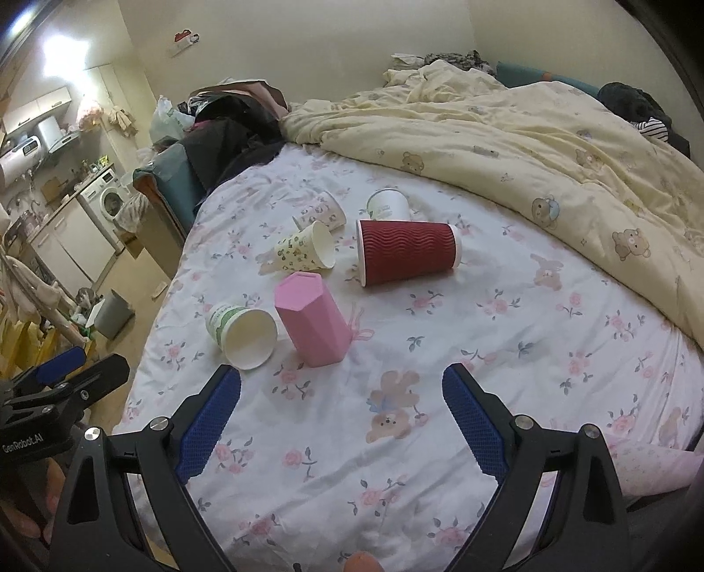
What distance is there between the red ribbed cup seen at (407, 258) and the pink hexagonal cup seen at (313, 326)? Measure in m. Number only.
0.137

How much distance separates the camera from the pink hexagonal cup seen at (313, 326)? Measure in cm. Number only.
25.1

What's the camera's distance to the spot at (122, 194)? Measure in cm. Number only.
200.1

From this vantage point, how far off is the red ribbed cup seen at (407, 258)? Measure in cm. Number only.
30.8

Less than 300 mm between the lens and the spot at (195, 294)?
nope

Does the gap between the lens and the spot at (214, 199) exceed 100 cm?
nope

